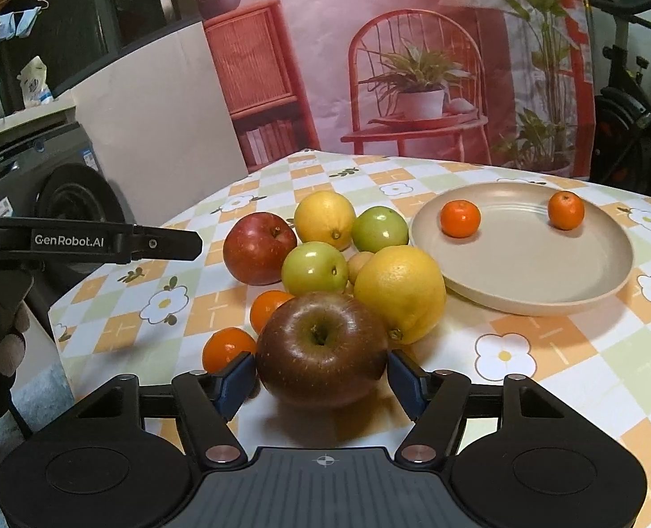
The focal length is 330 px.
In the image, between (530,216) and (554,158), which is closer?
(530,216)

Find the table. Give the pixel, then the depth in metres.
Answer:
(582, 368), 0.145 metres

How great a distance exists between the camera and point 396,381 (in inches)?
4.67

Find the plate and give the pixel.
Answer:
(537, 297)

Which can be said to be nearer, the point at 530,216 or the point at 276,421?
the point at 276,421

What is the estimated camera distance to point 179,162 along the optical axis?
116.1 cm

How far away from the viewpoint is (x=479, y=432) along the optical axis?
127mm

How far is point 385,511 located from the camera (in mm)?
41

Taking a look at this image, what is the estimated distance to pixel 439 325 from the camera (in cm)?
20.7

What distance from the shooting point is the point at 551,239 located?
247 millimetres

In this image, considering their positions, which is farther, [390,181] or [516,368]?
[390,181]

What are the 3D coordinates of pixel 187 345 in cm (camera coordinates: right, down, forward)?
(-10.8, 6.4, 24.1)

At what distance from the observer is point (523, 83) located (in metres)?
0.803

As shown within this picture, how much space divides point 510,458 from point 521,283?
199mm

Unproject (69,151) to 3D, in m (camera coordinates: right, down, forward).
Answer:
(-0.930, -0.426, 0.896)

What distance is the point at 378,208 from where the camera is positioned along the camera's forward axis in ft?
0.893

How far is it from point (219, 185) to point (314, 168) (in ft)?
2.571

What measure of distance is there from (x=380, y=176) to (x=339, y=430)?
0.378m

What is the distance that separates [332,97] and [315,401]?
86.2cm
